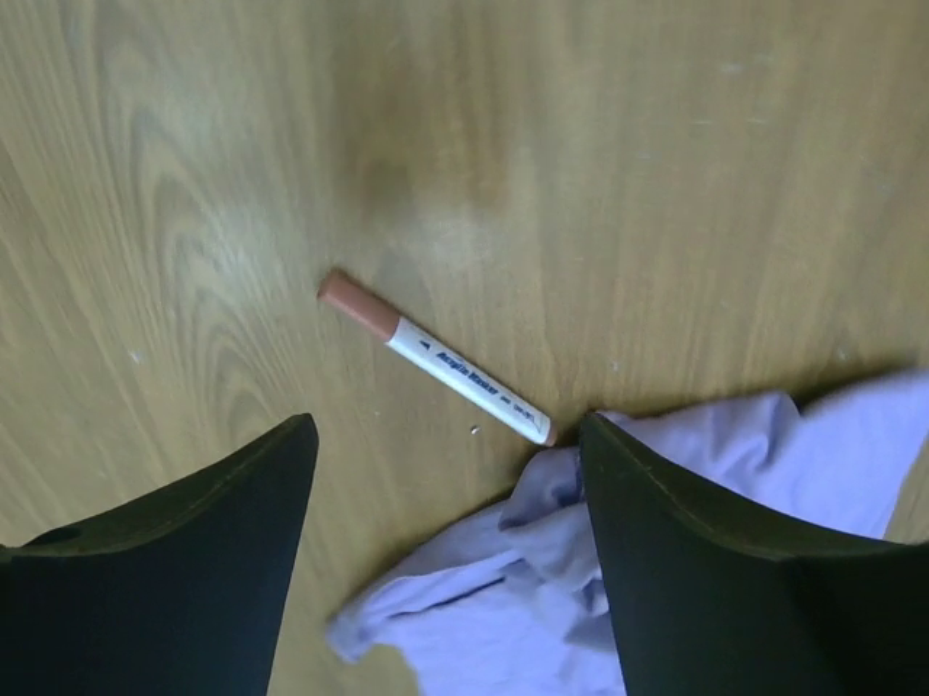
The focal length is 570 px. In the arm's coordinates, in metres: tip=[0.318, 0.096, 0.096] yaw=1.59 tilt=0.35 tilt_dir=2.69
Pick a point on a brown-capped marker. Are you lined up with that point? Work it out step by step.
Brown-capped marker: at (436, 363)
Going straight down, the gripper lands at: (416, 289)
Error right in the image ≈ 0.005 m
Error up in the image ≈ -0.027 m
Image right, in the arm's axes = (cos(yaw), sin(yaw)) = (cos(1.59), sin(1.59)) = (-0.019, 1.000)
Image up, in the arm's axes = (-sin(yaw), cos(yaw)) = (-1.000, -0.019)
Move = error right × image right + error up × image up = 0.005 × (-0.019, 1.000) + (-0.027) × (-1.000, -0.019) = (0.027, 0.006) m
Goal = tip + move = (0.318, 0.096) + (0.027, 0.006) = (0.345, 0.102) m
Length of the move = √(0.027² + 0.006²) = 0.028 m
Lined up (within 0.02 m)? 0.028 ≥ 0.02, so no
